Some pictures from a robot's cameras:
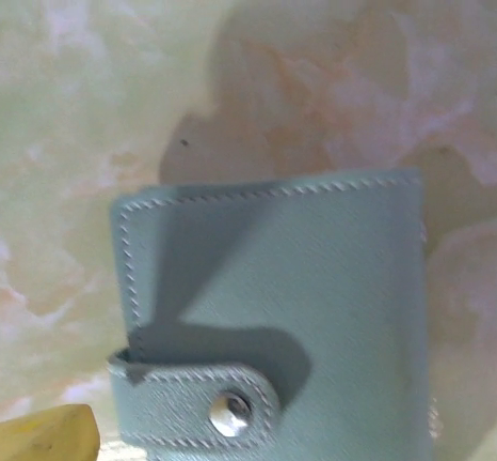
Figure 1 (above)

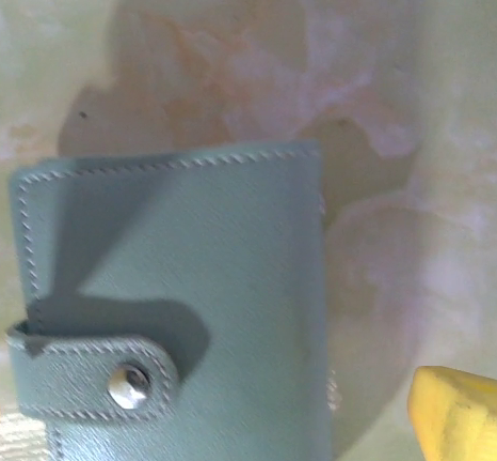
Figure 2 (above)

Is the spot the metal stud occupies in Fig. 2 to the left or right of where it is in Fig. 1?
left
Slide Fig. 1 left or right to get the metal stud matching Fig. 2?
left
